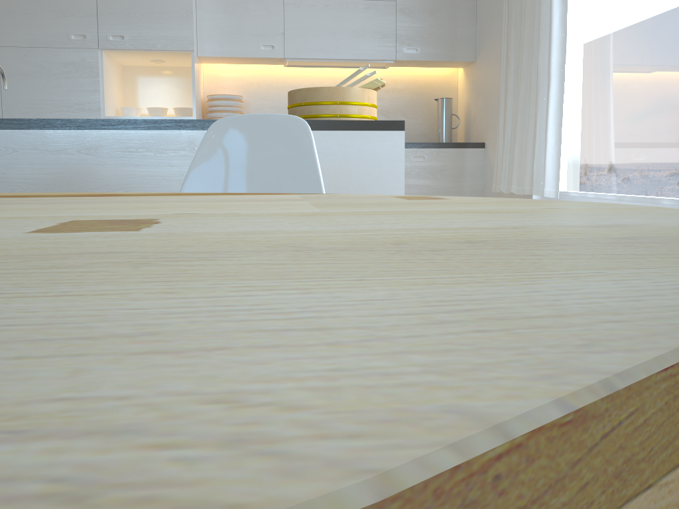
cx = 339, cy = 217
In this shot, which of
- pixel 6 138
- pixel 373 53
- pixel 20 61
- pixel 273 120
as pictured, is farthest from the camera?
pixel 373 53

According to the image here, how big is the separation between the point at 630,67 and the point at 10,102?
11.7 ft

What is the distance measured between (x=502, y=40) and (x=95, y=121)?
8.38 ft

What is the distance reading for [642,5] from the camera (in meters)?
2.57

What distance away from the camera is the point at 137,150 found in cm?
213

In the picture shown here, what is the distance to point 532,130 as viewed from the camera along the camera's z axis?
3.20m

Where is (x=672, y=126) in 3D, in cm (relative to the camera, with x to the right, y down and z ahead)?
(136, -37, 240)

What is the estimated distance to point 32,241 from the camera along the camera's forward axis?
301mm

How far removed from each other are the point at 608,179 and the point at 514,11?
1.24 m

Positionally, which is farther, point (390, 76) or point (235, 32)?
point (390, 76)

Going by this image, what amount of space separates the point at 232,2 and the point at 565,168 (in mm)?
2468

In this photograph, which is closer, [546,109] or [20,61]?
[546,109]

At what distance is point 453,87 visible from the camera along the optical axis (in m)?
4.70

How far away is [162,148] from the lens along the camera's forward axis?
7.02 ft

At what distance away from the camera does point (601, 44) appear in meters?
2.88

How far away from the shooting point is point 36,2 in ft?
12.2

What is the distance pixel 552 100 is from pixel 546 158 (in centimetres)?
30

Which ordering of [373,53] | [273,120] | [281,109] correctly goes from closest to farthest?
[273,120], [373,53], [281,109]

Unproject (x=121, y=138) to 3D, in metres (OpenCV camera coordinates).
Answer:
(-0.79, -0.28, 2.12)

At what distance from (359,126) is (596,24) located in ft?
5.00

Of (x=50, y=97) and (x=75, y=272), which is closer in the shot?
(x=75, y=272)

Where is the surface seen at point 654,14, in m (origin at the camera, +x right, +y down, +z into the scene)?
(1.34, -0.87, 2.50)

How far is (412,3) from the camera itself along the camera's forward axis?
13.8 ft
